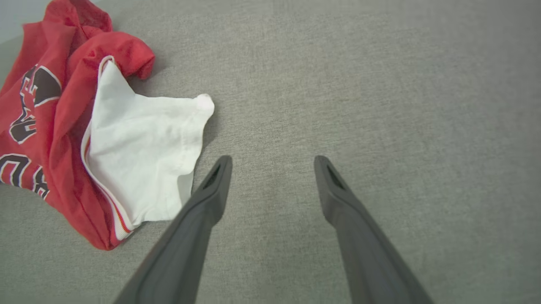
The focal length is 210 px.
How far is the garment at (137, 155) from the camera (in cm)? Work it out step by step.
Physical size ≈ 12.2 cm
Edge pixels: (115, 235), (154, 97)
Size in pixels = √((154 - 115)² + (235 - 97)²) = 143 px
Depth = focal length · physical size / size in pixels = 210 · 12.2 / 143 = 17.9 cm
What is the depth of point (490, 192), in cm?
13.9
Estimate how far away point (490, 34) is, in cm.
17.9
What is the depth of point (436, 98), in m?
0.164
